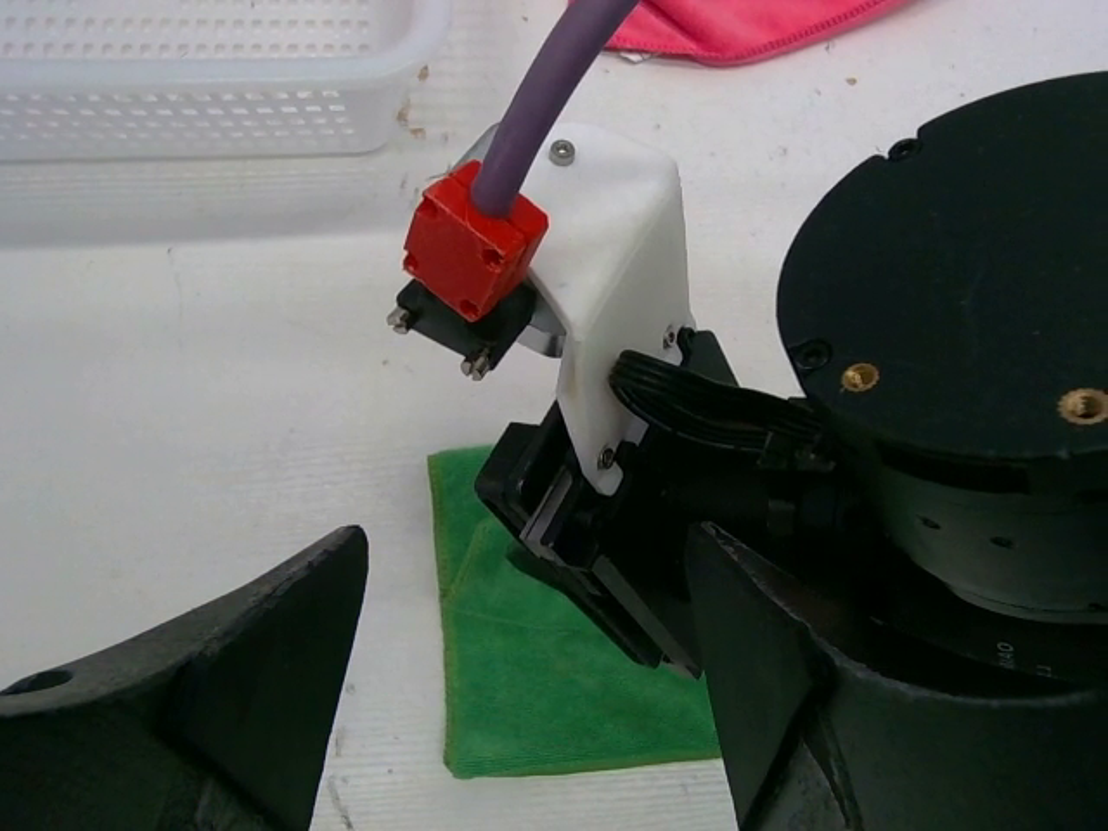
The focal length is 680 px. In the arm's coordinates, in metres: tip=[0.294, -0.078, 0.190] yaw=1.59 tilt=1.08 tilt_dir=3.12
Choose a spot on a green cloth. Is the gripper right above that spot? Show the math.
Green cloth: at (544, 696)
Where the gripper would land: (526, 534)
Offset right in the picture: about 0.016 m
Offset up in the picture: about -0.061 m
Picture right, in the arm's axes = (cos(yaw), sin(yaw)) = (cos(1.59), sin(1.59)) = (-0.019, 1.000)
Picture up, in the arm's axes = (-sin(yaw), cos(yaw)) = (-1.000, -0.019)
Move = offset right * picture right + offset up * picture up = 0.016 * (-0.019, 1.000) + (-0.061) * (-1.000, -0.019) = (0.061, 0.017) m
New position = tip + move = (0.294, -0.078) + (0.061, 0.017) = (0.355, -0.061) m
Distance to move = sqrt(0.061^2 + 0.017^2) = 0.063 m
Lined up (within 0.02 m)? 0.063 >= 0.02, so no
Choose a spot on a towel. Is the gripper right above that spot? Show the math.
Towel: at (717, 33)
Where the gripper would land: (526, 534)
Offset right in the picture: about 0.112 m
Offset up in the picture: about 0.302 m
Picture right, in the arm's axes = (cos(yaw), sin(yaw)) = (cos(1.59), sin(1.59)) = (-0.019, 1.000)
Picture up, in the arm's axes = (-sin(yaw), cos(yaw)) = (-1.000, -0.019)
Move = offset right * picture right + offset up * picture up = 0.112 * (-0.019, 1.000) + 0.302 * (-1.000, -0.019) = (-0.304, 0.106) m
New position = tip + move = (0.294, -0.078) + (-0.304, 0.106) = (-0.010, 0.028) m
Distance to move = sqrt((-0.304)^2 + 0.106^2) = 0.322 m
Lined up (within 0.02 m)? 0.322 >= 0.02, so no
